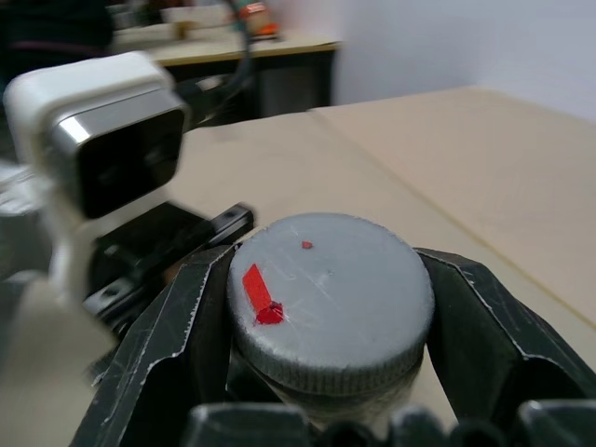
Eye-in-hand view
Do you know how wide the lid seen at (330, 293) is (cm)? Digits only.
4.5
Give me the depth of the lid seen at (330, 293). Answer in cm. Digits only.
7.9
